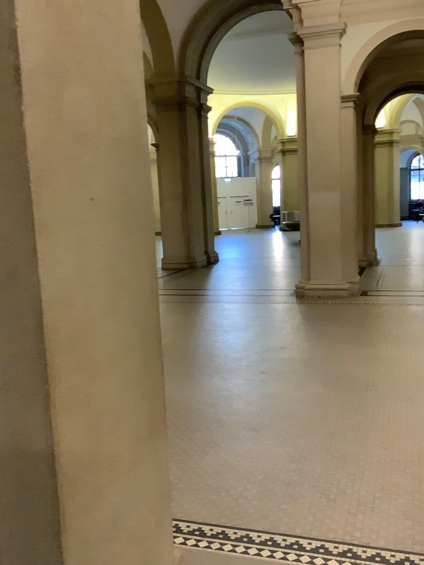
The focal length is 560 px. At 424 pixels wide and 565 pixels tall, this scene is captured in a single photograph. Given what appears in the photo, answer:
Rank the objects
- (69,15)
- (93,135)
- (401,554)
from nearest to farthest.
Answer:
(69,15)
(93,135)
(401,554)

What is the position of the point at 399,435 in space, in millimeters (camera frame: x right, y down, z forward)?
(1239, 1012, 3744)

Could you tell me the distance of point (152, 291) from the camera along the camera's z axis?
194cm

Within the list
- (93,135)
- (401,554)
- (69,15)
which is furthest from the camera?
(401,554)

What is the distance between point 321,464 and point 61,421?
2359 mm

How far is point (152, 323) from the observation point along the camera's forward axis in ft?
6.43

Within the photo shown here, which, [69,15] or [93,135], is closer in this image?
[69,15]

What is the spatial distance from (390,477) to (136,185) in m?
2.39

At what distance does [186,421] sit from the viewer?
4198mm

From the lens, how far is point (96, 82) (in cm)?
159

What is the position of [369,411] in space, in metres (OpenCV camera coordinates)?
(1.17, 0.95, 4.18)

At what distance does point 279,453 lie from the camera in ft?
11.8

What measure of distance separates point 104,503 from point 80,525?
0.33 ft

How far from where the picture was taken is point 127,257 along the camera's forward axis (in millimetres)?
1766

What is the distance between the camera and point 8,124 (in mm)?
1323

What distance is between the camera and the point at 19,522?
1477 millimetres

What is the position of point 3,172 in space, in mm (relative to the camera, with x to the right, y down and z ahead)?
(-497, -262, 1348)

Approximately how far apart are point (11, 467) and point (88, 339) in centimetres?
37

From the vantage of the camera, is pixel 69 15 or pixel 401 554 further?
pixel 401 554

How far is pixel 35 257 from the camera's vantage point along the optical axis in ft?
4.44

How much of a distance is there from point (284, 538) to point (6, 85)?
2340mm

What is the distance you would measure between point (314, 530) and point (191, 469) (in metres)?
0.92
